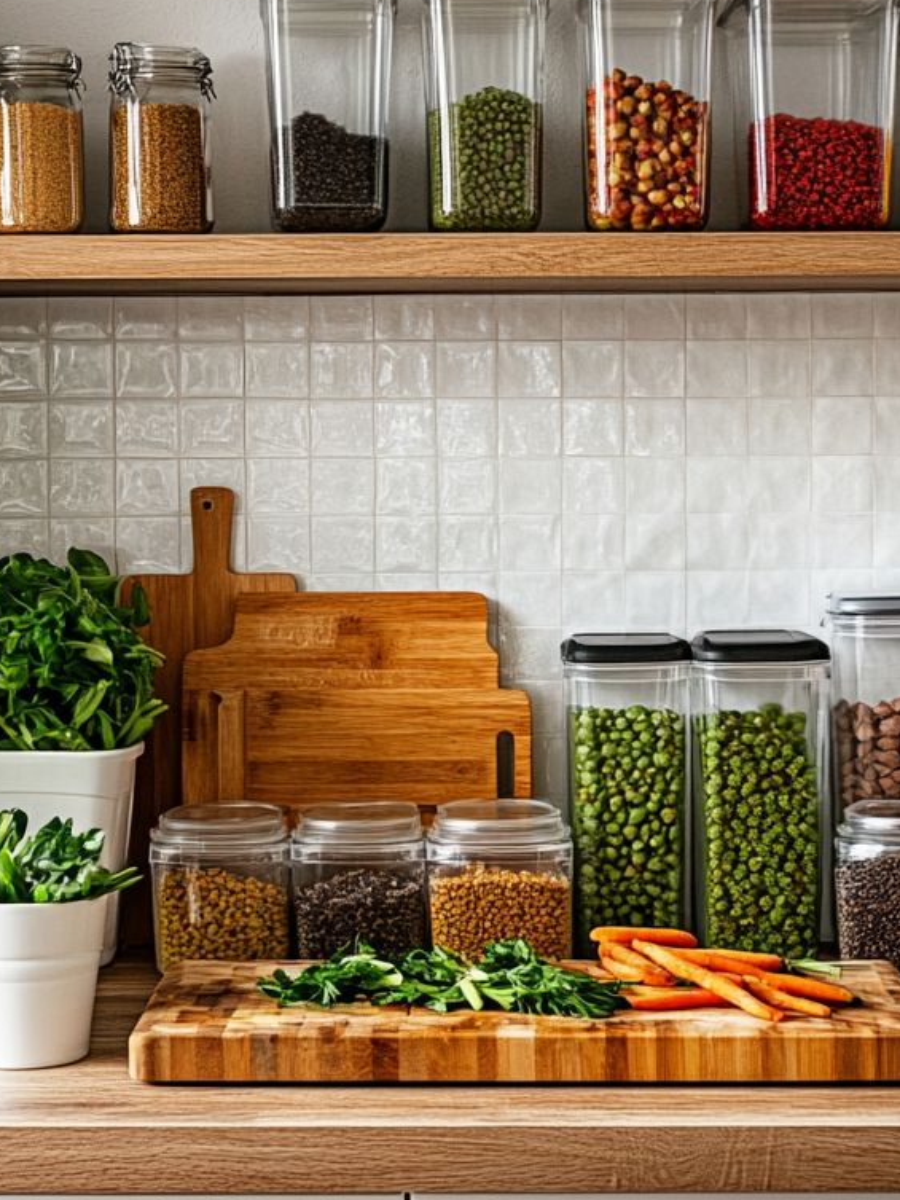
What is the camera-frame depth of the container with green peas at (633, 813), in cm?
186.0
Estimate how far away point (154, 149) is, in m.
1.812
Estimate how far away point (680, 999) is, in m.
1.571
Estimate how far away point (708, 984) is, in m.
1.588
